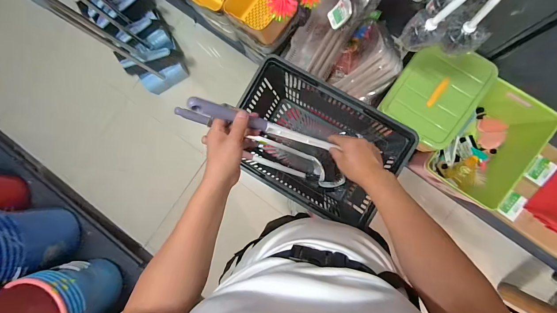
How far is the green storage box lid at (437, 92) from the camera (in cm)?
94.2
